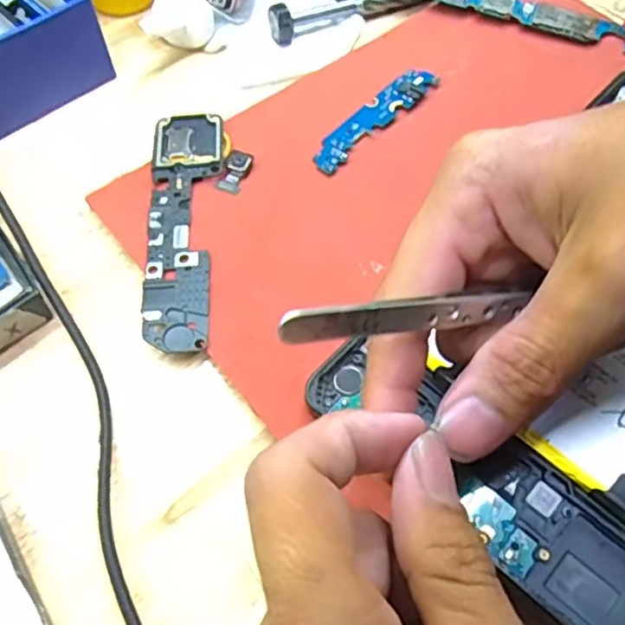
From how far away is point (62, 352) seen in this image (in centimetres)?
23.6

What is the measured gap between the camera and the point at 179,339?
0.229 m

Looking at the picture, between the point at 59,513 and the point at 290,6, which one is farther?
the point at 290,6

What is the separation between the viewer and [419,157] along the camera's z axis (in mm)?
277

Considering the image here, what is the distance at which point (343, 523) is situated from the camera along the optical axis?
134 mm

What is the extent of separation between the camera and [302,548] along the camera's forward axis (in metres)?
0.127

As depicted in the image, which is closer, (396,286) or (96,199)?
(396,286)

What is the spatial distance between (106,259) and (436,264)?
0.450 ft

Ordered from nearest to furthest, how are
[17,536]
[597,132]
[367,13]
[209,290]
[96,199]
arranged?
[597,132] < [17,536] < [209,290] < [96,199] < [367,13]

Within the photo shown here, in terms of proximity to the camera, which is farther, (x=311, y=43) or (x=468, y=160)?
(x=311, y=43)

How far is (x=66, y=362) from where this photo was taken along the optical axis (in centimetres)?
23.4

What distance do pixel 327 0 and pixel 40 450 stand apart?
0.246 m

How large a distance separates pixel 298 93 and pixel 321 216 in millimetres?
73

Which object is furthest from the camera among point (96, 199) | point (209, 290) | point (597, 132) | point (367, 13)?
point (367, 13)

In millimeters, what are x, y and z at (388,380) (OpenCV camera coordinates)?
(21, 19, 180)

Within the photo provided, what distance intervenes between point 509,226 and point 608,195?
2.4 cm

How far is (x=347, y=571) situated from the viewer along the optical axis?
0.412ft

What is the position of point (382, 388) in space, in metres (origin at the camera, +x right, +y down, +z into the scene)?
(0.019, 0.021, 0.180)

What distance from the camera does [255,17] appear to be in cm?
33.0

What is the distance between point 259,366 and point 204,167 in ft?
0.298

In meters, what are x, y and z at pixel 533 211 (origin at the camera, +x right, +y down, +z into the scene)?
(0.056, -0.025, 0.167)

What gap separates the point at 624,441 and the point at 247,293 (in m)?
0.133

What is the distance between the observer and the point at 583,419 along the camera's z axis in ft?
0.680
